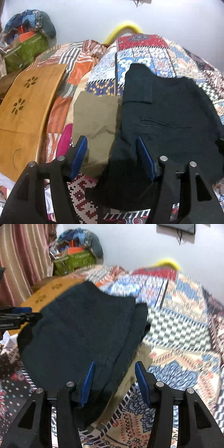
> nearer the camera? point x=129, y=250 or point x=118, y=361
Point x=118, y=361
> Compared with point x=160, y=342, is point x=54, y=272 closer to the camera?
No
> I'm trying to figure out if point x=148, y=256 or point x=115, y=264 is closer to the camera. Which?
Point x=148, y=256
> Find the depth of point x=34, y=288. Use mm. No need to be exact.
832 millimetres
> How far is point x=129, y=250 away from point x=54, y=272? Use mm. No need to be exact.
1108 millimetres
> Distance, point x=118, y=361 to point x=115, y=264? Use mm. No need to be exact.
1498 millimetres
